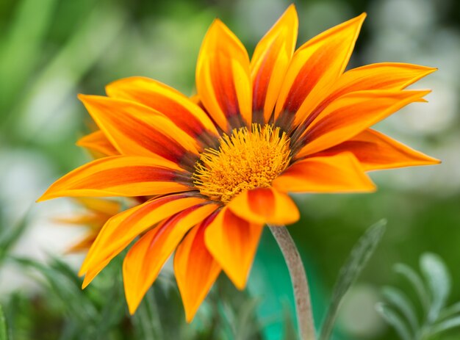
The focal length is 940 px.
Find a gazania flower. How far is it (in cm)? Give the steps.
Position in the image: (235, 153)
Endpoints: (82, 264), (426, 67)
Size in the image = √((426 − 82)² + (264 − 67)²) = 396 px
Physical size ≈ 7.9 cm
Distance from the camera = focal length × physical size ÷ size in the image = 940 × 7.9 ÷ 396 = 18.8 cm
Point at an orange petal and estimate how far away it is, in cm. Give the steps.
Position in the image: (119, 179)
Endpoints: (38, 200), (184, 173)
Size in the image = √((184 − 38)² + (200 − 173)²) = 148 px
Physical size ≈ 2.9 cm
Distance from the camera = focal length × physical size ÷ size in the image = 940 × 2.9 ÷ 148 = 18.4 cm
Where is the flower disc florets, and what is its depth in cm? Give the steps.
Position in the image: (242, 162)
Endpoints: (195, 186), (288, 138)
Size in the image = √((288 − 195)² + (186 − 138)²) = 105 px
Physical size ≈ 2.2 cm
Distance from the camera = focal length × physical size ÷ size in the image = 940 × 2.2 ÷ 105 = 19.7 cm
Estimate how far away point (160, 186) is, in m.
0.19
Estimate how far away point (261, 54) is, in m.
0.20
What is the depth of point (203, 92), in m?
0.20
